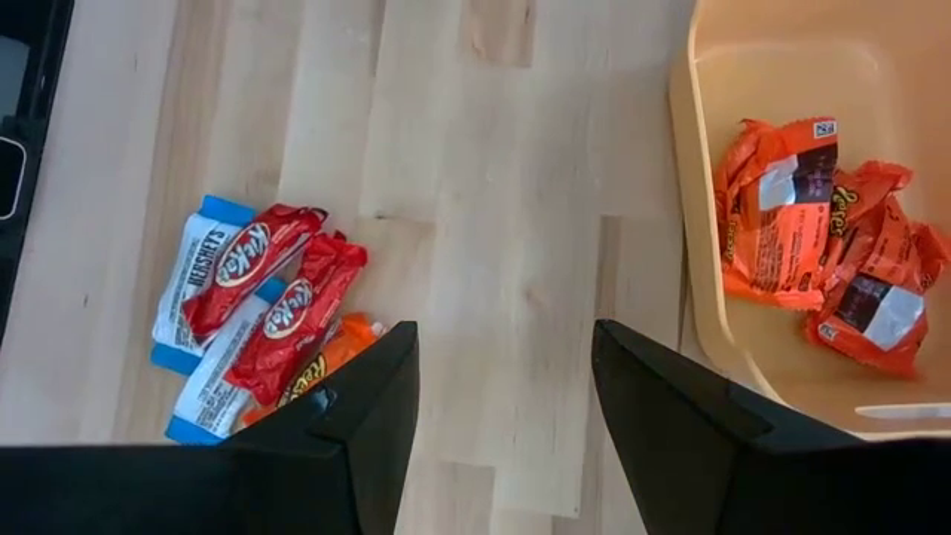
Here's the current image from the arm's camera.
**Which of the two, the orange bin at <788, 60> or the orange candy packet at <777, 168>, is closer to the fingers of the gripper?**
the orange candy packet

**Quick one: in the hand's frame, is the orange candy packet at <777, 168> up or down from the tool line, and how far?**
21 mm up

